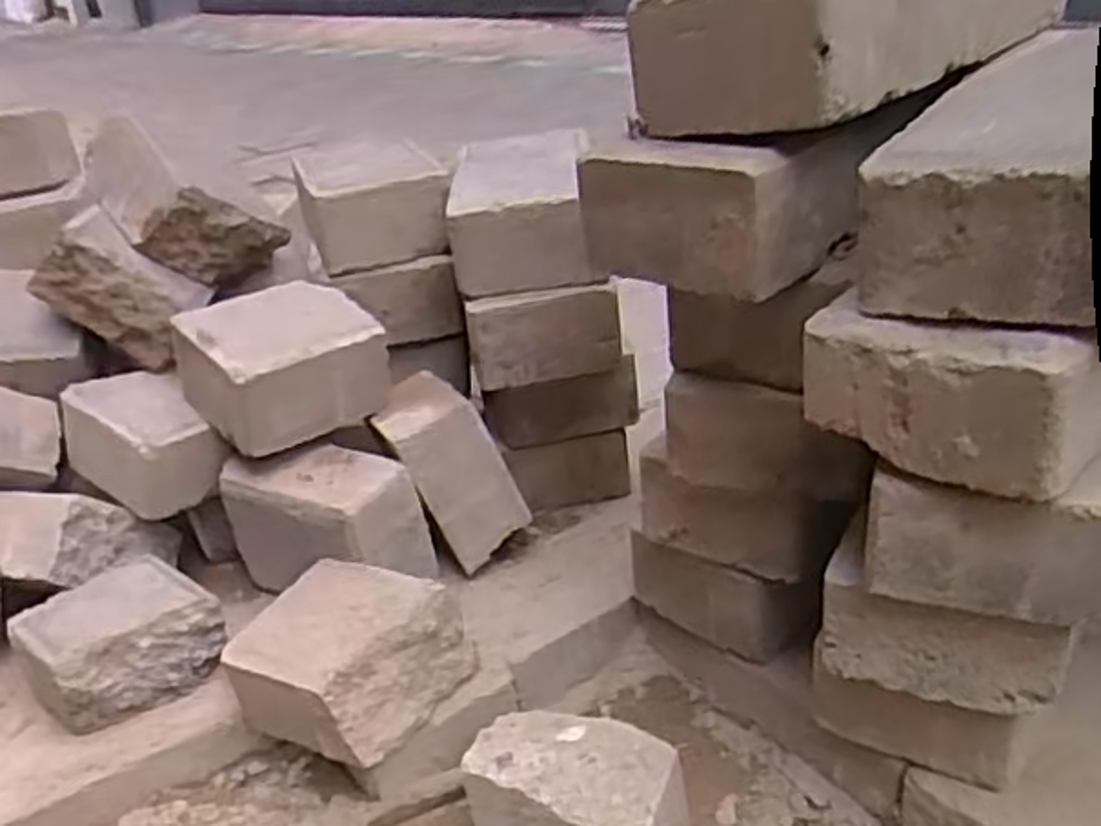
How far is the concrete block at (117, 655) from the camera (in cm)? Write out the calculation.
Edge pixels: (30, 688), (218, 600)
Actual span ≈ 13.8 cm
Span in pixels = √((218 − 30)² + (688 − 600)²) = 208 px
Focal length ≈ 1020 px
Distance = focal length × actual span / span in pixels = 1020 × 13.8 / 208 = 67.7 cm
